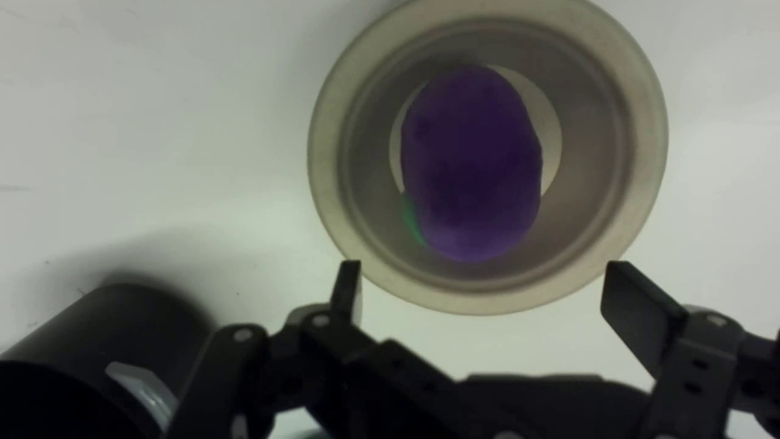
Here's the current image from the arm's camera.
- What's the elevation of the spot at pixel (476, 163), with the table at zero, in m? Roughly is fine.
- ~0.07 metres
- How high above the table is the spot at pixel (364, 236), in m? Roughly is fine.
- ~0.04 metres
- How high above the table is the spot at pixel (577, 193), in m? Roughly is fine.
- ~0.02 metres
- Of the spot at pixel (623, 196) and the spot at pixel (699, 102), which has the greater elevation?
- the spot at pixel (623, 196)
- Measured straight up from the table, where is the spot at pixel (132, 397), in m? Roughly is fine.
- ~0.08 metres
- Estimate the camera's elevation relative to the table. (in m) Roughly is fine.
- ~0.23 metres
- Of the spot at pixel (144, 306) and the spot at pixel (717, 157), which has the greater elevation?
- the spot at pixel (144, 306)
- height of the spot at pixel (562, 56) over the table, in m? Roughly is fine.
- ~0.03 metres
